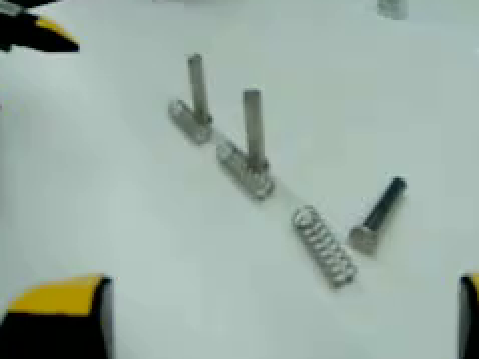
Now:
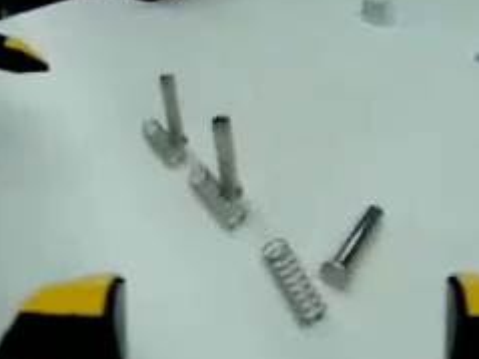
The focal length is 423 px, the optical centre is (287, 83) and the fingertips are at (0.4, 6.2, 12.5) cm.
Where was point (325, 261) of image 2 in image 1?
[354, 227]
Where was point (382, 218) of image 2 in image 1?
[405, 190]
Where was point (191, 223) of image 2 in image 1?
[218, 196]
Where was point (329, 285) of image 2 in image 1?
[358, 250]
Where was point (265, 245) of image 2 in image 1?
[294, 213]
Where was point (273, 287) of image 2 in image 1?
[302, 252]
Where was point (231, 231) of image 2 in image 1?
[259, 201]
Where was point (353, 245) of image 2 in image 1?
[380, 213]
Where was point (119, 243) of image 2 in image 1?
[142, 221]
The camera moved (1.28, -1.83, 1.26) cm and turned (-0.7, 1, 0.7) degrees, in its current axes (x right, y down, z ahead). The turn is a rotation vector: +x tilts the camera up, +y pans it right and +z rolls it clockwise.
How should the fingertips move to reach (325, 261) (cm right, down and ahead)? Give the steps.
Match in image 1: (354, 227)
Lens distortion: too large to triangulate
Depth by eye ≈ 20.4 cm
Right of the camera ≈ 2.0 cm
Down from the camera ≈ 9.2 cm
From the fingertips = (right, down, depth) - fingertips = (2.0, 9.2, 20.4) - (0.4, 6.2, 12.5) = (1.6, 3.0, 7.9) cm
Between the fingers? no
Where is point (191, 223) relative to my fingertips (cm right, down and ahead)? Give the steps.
Match in image 1: (218, 196)
Lens distortion: too large to triangulate
Depth by eye ≈ 24.7 cm
Right of the camera ≈ -6.0 cm
Down from the camera ≈ 8.7 cm
From the fingertips = (right, down, depth) - fingertips = (-6.0, 8.7, 24.7) - (0.4, 6.2, 12.5) = (-6.4, 2.5, 12.2) cm
Between the fingers? no
